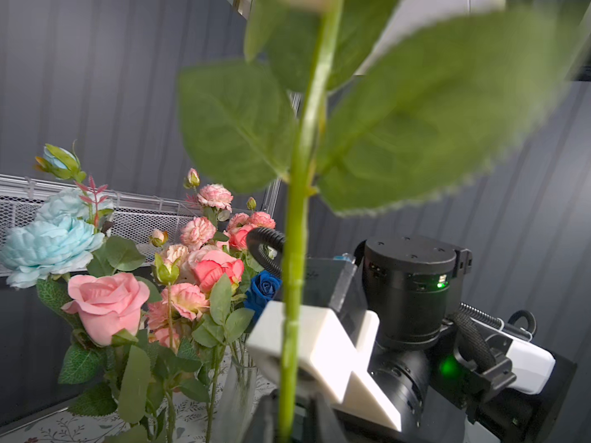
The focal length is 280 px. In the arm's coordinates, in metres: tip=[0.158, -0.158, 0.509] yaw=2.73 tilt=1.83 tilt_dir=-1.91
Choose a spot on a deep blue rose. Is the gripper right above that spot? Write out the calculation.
Deep blue rose: pixel (266, 284)
Going straight down, the gripper lands at: (288, 412)
Offset right in the picture ≈ -0.017 m
Offset up in the picture ≈ 0.297 m
Picture right, in the arm's axes = (cos(yaw), sin(yaw)) = (cos(2.73), sin(2.73)) = (-0.916, 0.400)
Picture up, in the arm's axes = (-sin(yaw), cos(yaw)) = (-0.400, -0.916)
Move = offset right × picture right + offset up × picture up = -0.017 × (-0.916, 0.400) + 0.297 × (-0.400, -0.916) = (-0.103, -0.279) m
Target = tip + move = (0.158, -0.158) + (-0.103, -0.279) = (0.055, -0.437) m
Distance to move = √((-0.103)² + (-0.279)²) = 0.297 m
Lined up (within 0.02 m)? 0.297 ≥ 0.02, so no
